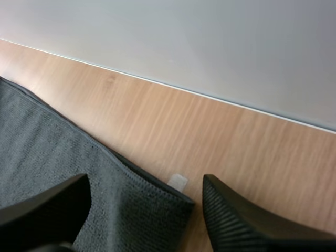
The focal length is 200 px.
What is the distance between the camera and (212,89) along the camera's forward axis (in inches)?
5.53

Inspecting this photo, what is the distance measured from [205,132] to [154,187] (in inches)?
1.86

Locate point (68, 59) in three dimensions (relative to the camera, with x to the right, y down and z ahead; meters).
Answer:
(-0.116, -0.077, 0.230)

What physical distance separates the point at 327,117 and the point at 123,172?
12.8 cm

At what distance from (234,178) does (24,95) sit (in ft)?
0.849

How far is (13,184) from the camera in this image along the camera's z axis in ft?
0.648

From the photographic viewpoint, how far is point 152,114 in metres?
0.154

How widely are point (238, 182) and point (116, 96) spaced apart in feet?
0.396

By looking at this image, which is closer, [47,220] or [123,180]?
[47,220]

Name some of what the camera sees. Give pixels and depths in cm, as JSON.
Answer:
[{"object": "small pale tag", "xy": [178, 182], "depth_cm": 12.8}]

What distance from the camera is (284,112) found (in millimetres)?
114

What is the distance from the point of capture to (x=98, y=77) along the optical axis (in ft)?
0.646

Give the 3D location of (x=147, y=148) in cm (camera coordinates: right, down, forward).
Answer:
(-1.6, 1.5, 14.6)

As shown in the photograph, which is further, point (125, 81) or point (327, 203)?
point (125, 81)

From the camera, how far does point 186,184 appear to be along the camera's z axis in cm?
12.5

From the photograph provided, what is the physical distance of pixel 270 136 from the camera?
0.375 feet

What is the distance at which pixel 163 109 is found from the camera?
0.151 meters

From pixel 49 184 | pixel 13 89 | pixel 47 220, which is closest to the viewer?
pixel 47 220
